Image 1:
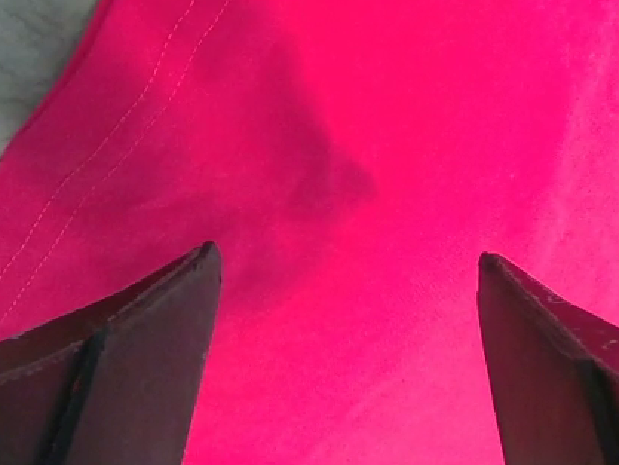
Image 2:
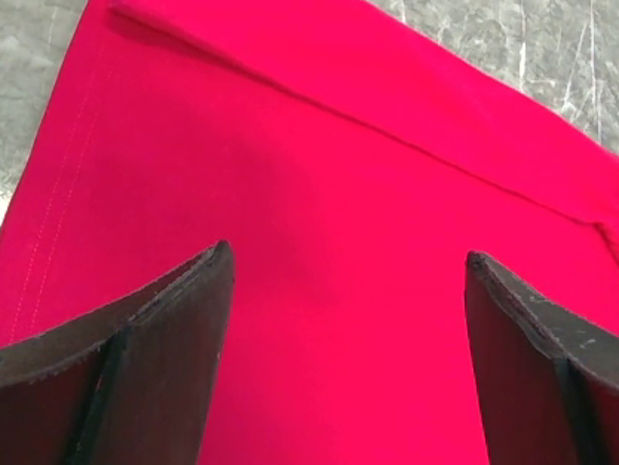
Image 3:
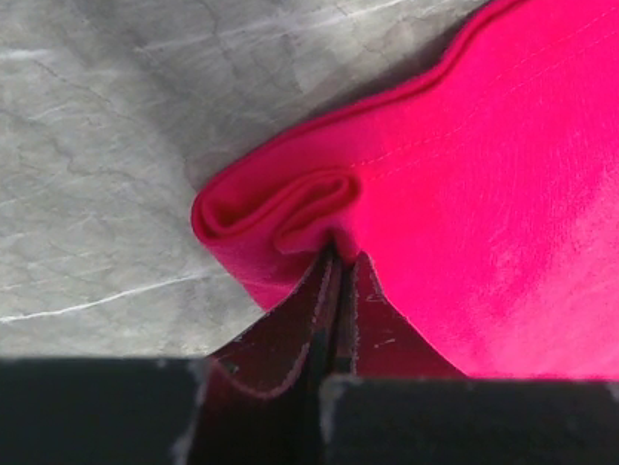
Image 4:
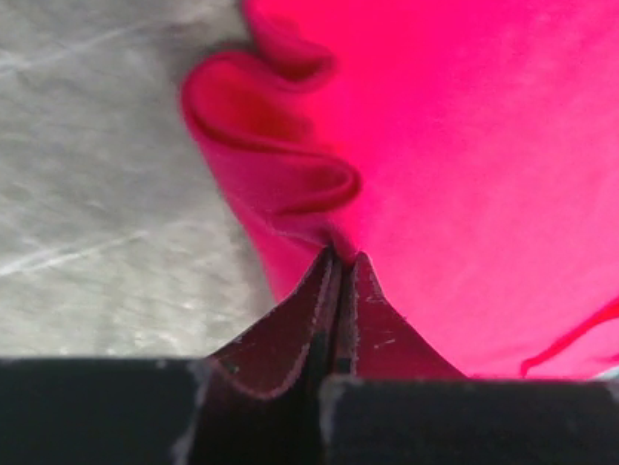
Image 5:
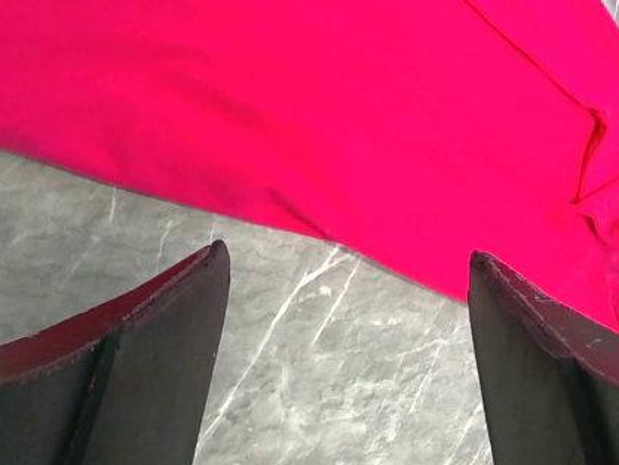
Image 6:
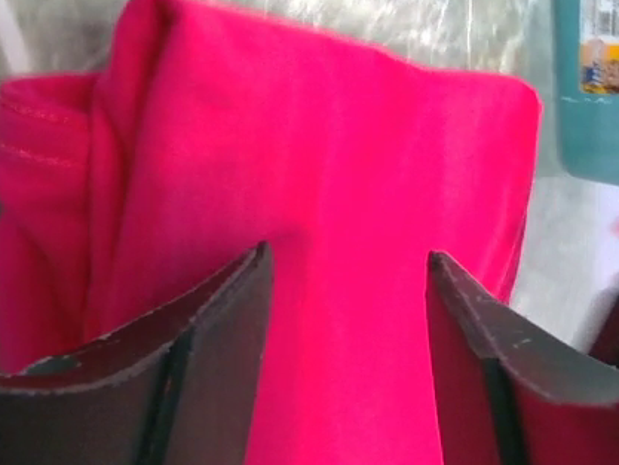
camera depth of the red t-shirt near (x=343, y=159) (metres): 0.20
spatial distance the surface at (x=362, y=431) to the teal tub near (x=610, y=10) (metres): 0.38
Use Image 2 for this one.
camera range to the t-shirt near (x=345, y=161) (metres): 0.36
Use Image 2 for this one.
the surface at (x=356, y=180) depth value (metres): 0.36
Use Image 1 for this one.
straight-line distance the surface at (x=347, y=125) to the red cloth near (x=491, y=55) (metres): 0.05
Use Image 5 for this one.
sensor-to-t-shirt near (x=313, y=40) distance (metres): 0.28
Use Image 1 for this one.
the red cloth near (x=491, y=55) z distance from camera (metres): 0.18
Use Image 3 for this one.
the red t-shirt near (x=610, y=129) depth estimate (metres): 0.15
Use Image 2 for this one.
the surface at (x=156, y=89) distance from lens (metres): 0.31
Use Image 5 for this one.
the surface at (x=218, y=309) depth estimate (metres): 0.15
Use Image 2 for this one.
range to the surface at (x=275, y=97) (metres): 0.34
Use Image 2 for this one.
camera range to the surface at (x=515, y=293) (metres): 0.11
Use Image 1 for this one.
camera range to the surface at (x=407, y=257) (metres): 0.23
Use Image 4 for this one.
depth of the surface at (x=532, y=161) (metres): 0.25
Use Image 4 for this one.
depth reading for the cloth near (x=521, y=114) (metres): 0.22
